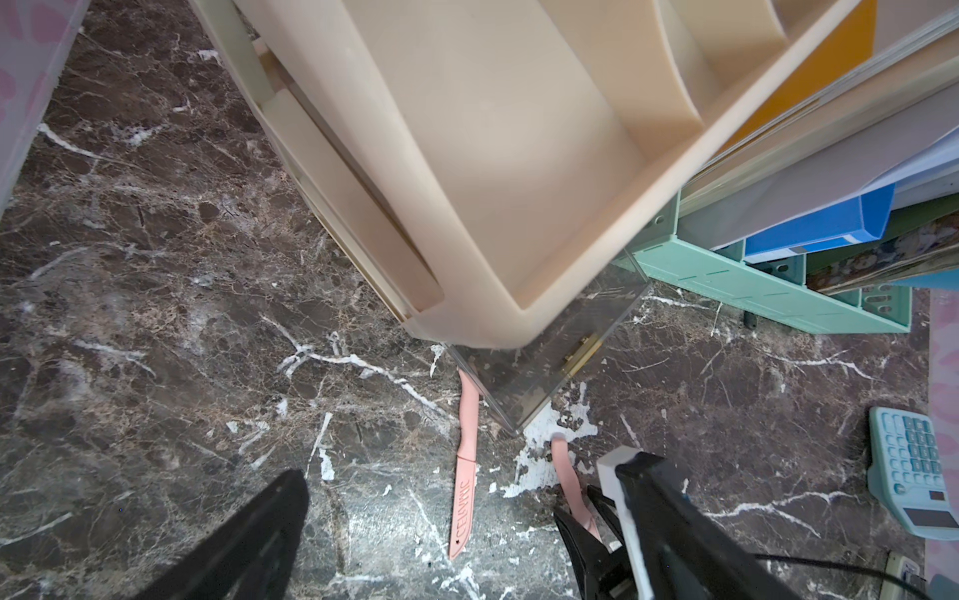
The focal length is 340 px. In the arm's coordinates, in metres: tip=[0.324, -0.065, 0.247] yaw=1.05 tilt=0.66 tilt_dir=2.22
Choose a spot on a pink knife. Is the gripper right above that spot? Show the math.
Pink knife: pixel (461, 528)
Where the gripper would land: (396, 389)
Offset right in the image ≈ 0.063 m
Offset up in the image ≈ -0.123 m
Image right, in the arm's axes = (cos(yaw), sin(yaw)) = (cos(1.05), sin(1.05)) = (0.498, 0.867)
Image up, in the arm's axes = (-sin(yaw), cos(yaw)) = (-0.867, 0.498)
Move = offset right · image right + offset up · image up = 0.063 · (0.498, 0.867) + (-0.123) · (-0.867, 0.498) = (0.138, -0.007) m
New position = tip + move = (0.324, -0.065) + (0.138, -0.007) = (0.462, -0.072) m
Distance to move = √(0.138² + (-0.007)²) = 0.138 m
Lined up (within 0.02 m)? 0.138 ≥ 0.02, so no
